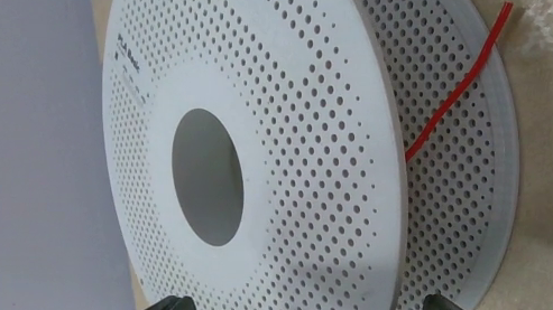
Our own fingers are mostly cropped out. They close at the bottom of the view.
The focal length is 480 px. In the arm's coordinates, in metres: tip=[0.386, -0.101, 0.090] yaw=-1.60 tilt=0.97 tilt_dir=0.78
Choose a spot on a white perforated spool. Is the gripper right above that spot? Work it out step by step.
White perforated spool: at (240, 38)
Going straight down, the gripper lands at: (315, 303)
Offset right in the picture ≈ -0.031 m
Offset up in the picture ≈ 0.081 m
Picture right, in the arm's axes = (cos(yaw), sin(yaw)) = (cos(-1.60), sin(-1.60)) = (-0.029, -1.000)
Picture up, in the arm's axes = (-sin(yaw), cos(yaw)) = (1.000, -0.029)
Move = offset right × picture right + offset up × picture up = -0.031 × (-0.029, -1.000) + 0.081 × (1.000, -0.029) = (0.082, 0.029) m
New position = tip + move = (0.386, -0.101) + (0.082, 0.029) = (0.468, -0.072) m
Distance to move = √(0.082² + 0.029²) = 0.087 m
Lined up (within 0.02 m)? 0.087 ≥ 0.02, so no
